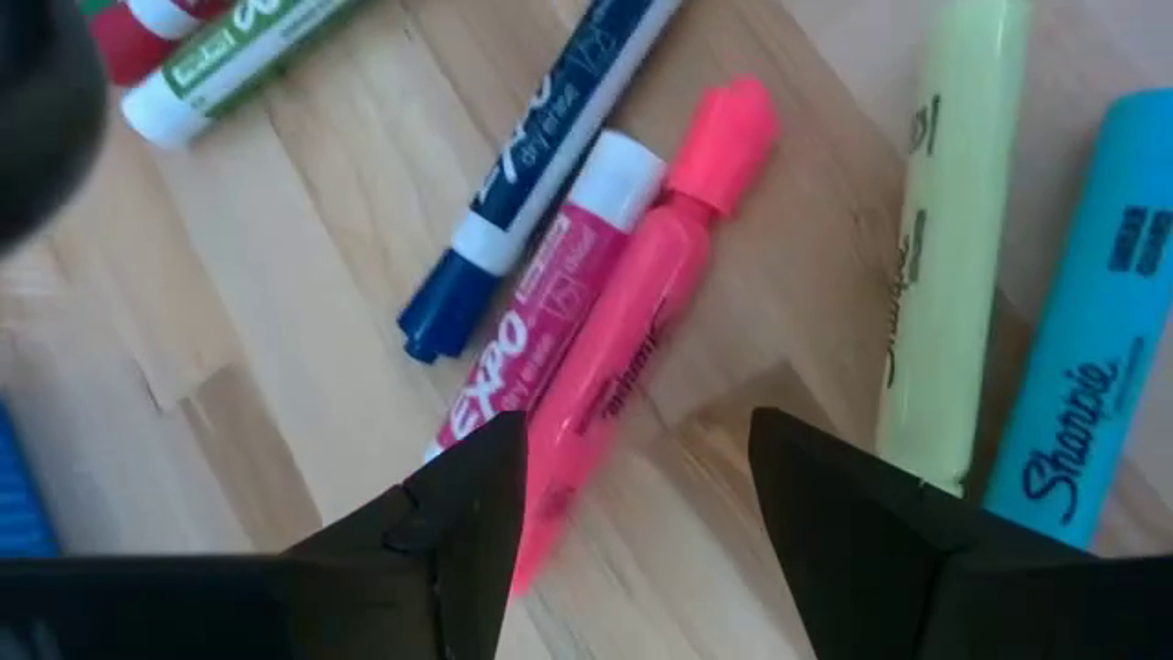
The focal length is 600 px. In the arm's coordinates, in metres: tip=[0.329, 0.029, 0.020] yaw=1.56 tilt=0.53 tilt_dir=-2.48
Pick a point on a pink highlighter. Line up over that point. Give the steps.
Pink highlighter: pixel (642, 312)
Spot straight below the gripper: (682, 423)
Offset right in the image ≈ -0.005 m
Offset up in the image ≈ 0.025 m
Image right, in the arm's axes = (cos(yaw), sin(yaw)) = (cos(1.56), sin(1.56)) = (0.011, 1.000)
Image up, in the arm's axes = (-sin(yaw), cos(yaw)) = (-1.000, 0.011)
Move = offset right × image right + offset up × image up = -0.005 × (0.011, 1.000) + 0.025 × (-1.000, 0.011) = (-0.025, -0.005) m
Goal = tip + move = (0.329, 0.029) + (-0.025, -0.005) = (0.304, 0.024) m
Length of the move = √((-0.025)² + (-0.005)²) = 0.025 m
Lined up before the move (within 0.02 m)? 0.025 ≥ 0.02, so no
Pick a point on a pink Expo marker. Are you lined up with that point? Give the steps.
Pink Expo marker: pixel (552, 296)
Spot straight below the gripper: (682, 423)
Offset right in the image ≈ -0.025 m
Offset up in the image ≈ 0.029 m
Image right, in the arm's axes = (cos(yaw), sin(yaw)) = (cos(1.56), sin(1.56)) = (0.011, 1.000)
Image up, in the arm's axes = (-sin(yaw), cos(yaw)) = (-1.000, 0.011)
Move = offset right × image right + offset up × image up = -0.025 × (0.011, 1.000) + 0.029 × (-1.000, 0.011) = (-0.029, -0.025) m
Goal = tip + move = (0.329, 0.029) + (-0.029, -0.025) = (0.300, 0.004) m
Length of the move = √((-0.029)² + (-0.025)²) = 0.038 m
Lined up (within 0.02 m)? 0.038 ≥ 0.02, so no
